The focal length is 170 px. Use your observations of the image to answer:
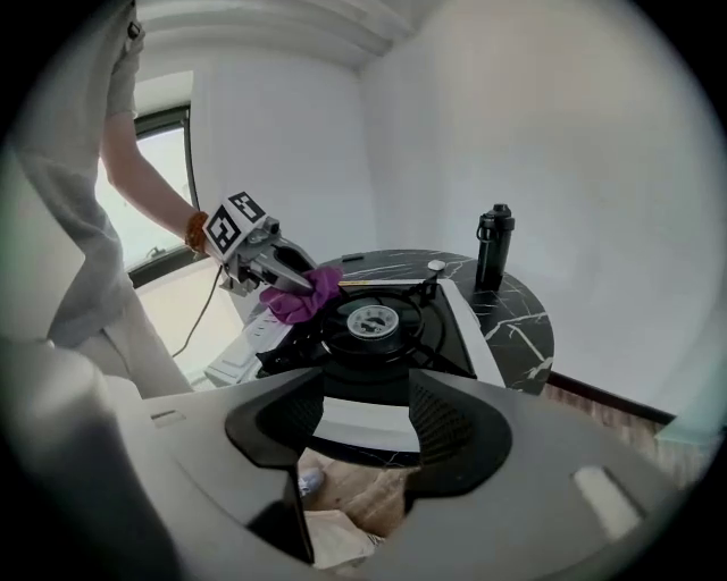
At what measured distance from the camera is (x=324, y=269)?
0.260 m

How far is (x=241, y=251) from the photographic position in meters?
0.204

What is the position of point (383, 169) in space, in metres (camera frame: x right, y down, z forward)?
(0.128, -0.790, 1.031)

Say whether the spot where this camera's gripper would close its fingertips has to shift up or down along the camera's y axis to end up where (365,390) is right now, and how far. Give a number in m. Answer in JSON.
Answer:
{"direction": "down", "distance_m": 0.039}

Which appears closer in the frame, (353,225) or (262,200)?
(262,200)

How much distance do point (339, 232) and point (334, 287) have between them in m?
0.898

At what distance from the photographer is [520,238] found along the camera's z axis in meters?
0.648

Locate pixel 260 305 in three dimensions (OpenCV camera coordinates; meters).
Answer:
(-0.316, 0.061, 0.474)

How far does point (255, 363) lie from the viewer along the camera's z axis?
0.169 meters

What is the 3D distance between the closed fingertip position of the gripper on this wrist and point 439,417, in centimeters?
5.9

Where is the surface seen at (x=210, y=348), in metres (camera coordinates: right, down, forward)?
(-1.059, 0.436, 0.908)

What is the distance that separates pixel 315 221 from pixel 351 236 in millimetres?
295

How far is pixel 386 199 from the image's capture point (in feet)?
3.672

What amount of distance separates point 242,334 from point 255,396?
205 mm

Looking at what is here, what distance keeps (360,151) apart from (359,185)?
246 mm

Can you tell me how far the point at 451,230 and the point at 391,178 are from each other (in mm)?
526

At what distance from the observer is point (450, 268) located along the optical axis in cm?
56.4

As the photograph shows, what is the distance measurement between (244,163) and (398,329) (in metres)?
0.946

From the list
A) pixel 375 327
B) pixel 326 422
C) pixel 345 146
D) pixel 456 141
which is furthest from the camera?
pixel 345 146

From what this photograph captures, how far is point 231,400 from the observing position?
0.172 ft

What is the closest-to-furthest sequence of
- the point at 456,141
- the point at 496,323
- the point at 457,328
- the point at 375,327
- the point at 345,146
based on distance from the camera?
the point at 457,328, the point at 375,327, the point at 496,323, the point at 456,141, the point at 345,146

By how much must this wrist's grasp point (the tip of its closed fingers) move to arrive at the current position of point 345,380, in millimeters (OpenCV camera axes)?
(-10, 36, 41)

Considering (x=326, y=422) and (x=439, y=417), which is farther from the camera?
(x=326, y=422)

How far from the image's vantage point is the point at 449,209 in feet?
2.816

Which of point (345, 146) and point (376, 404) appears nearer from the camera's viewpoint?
point (376, 404)

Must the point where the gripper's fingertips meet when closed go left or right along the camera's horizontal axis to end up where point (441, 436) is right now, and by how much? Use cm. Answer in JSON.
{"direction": "right", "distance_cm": 4.7}

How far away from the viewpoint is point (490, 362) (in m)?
0.140
